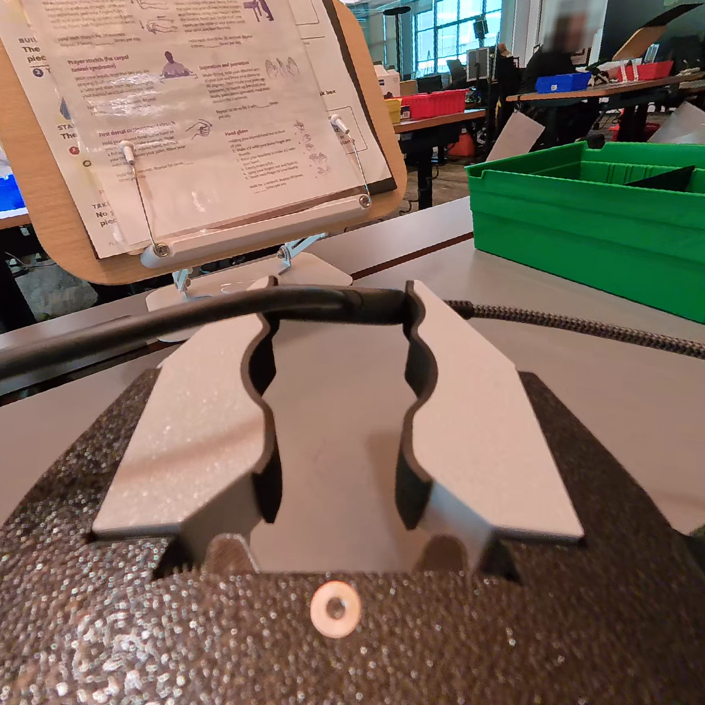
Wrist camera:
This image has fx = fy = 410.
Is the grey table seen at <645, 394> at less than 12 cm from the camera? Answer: No.
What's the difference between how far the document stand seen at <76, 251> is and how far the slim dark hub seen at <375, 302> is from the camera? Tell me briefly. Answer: 18.2 cm behind.
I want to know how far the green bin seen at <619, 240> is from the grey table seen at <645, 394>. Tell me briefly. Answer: Just about 15.9 cm.
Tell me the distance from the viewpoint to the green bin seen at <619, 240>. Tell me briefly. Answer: Approximately 36.7 cm.
